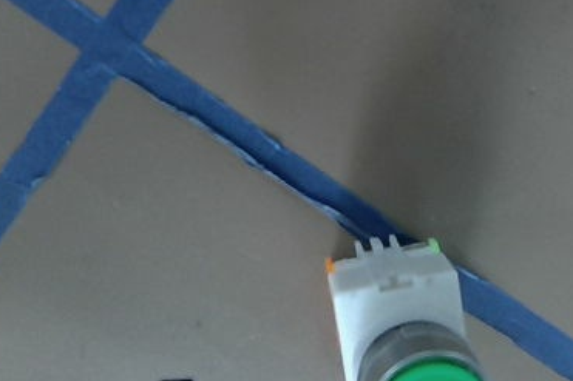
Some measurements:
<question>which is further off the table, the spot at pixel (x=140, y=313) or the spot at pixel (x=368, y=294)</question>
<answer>spot at pixel (x=368, y=294)</answer>
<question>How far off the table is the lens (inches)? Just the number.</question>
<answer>7.5</answer>
